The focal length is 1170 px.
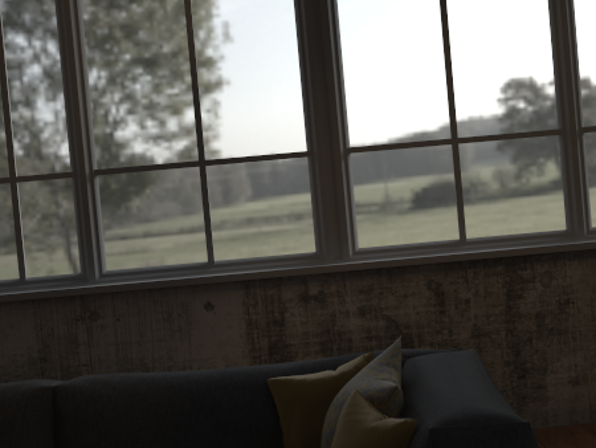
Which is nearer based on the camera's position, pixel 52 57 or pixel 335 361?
pixel 335 361

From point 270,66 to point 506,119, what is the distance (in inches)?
51.0

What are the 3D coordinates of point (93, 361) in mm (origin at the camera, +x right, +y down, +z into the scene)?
(-1083, 726, 6264)

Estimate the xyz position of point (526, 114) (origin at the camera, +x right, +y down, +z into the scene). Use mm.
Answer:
(1227, -587, 6264)

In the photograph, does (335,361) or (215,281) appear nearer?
(335,361)

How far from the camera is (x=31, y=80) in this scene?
628 centimetres

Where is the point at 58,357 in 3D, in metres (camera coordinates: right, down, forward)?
(-1.27, 0.70, 6.26)

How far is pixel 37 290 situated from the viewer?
245 inches

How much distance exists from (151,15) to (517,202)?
7.20ft

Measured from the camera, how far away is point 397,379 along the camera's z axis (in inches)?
136

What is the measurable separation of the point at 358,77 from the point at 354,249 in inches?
36.3

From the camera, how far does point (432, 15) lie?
6.25 m

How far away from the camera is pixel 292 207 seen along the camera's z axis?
20.7ft

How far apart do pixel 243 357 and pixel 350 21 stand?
1875 mm

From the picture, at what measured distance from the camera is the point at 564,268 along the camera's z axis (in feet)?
20.4

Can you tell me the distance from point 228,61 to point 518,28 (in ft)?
5.12

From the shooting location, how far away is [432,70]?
20.5ft

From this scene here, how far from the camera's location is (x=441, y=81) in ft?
20.5

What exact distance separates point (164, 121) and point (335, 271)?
1.21 m

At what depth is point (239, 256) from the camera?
6.31m
